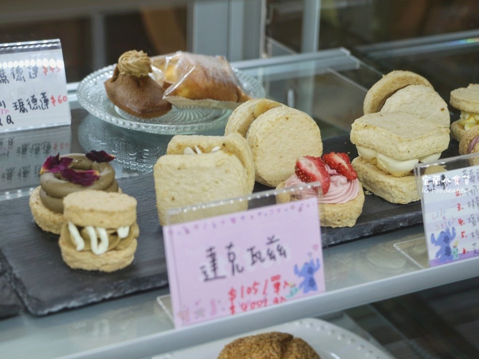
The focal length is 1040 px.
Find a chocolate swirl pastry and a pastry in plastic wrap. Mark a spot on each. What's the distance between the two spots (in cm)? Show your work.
Chocolate swirl pastry: pixel (68, 183), depth ≈ 61.8 cm
Pastry in plastic wrap: pixel (199, 78), depth ≈ 80.7 cm
Gap in the image plane ≈ 10.8 cm
Depth gap = 80.7 - 61.8 = 18.9 cm
Total distance = √(gap in the image plane² + depth gap²) = √(10.8² + 18.9²) = 21.8 cm
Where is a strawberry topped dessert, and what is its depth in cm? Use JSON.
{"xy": [332, 187], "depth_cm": 66.2}
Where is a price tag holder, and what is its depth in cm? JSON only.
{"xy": [244, 257], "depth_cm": 55.2}
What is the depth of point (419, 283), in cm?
60.8
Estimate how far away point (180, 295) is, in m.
0.544
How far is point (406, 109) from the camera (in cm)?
75.1
